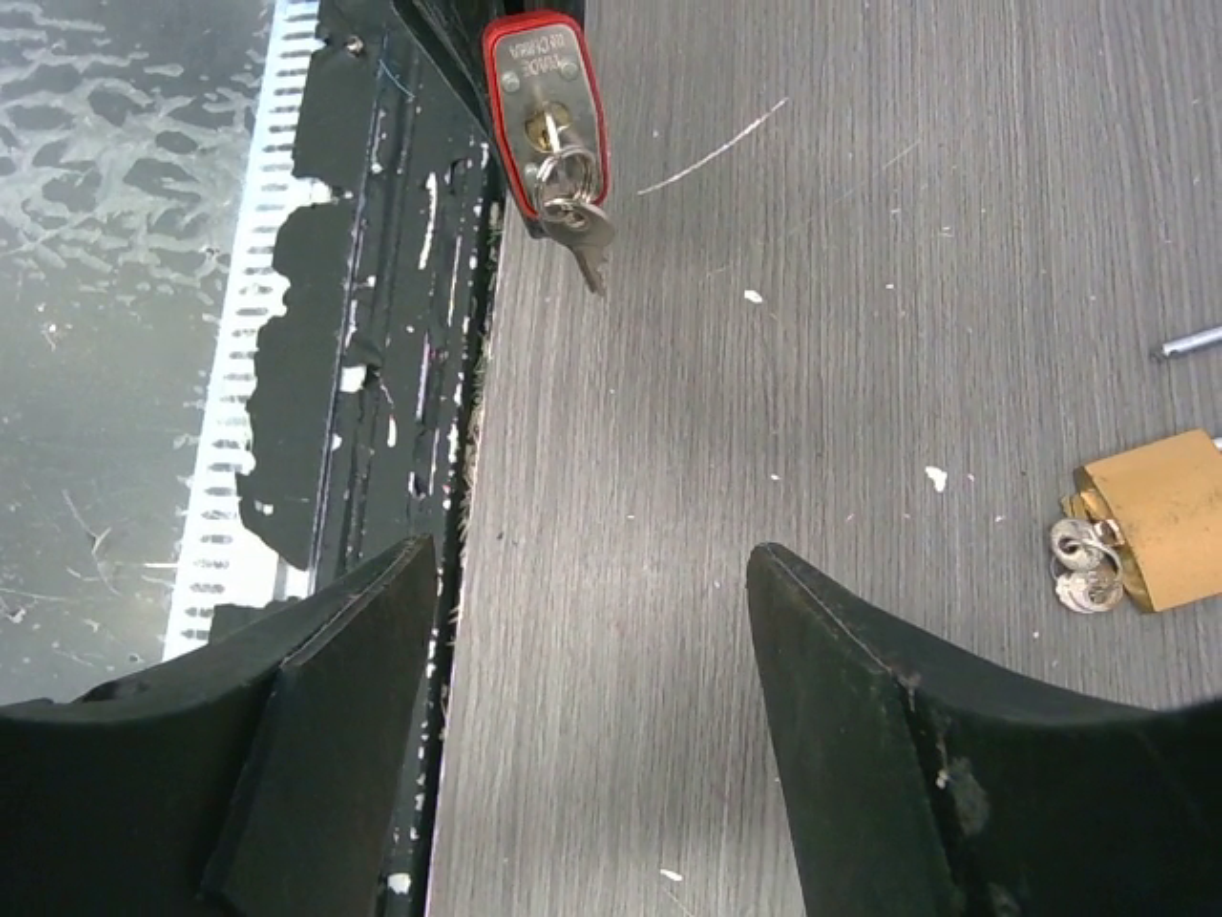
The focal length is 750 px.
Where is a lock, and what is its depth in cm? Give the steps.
Location: (537, 56)
Edges: (494, 121), (600, 106)
Span in pixels = √((600 - 494)² + (121 - 106)²) = 107 px
Physical span ≈ 1.9 cm
Distance = focal length × physical span / span in pixels = 750 × 1.9 / 107 = 13.3 cm
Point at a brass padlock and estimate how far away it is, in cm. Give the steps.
Location: (1156, 491)
Edges: (1133, 449), (1181, 604)
Span in pixels = √((1181 - 1133)² + (604 - 449)²) = 162 px
Physical span ≈ 5.7 cm
Distance = focal length × physical span / span in pixels = 750 × 5.7 / 162 = 26.4 cm
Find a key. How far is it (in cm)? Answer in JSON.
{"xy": [579, 224], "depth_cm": 14.3}
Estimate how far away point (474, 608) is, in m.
0.316
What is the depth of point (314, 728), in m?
0.089
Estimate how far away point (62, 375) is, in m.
0.369
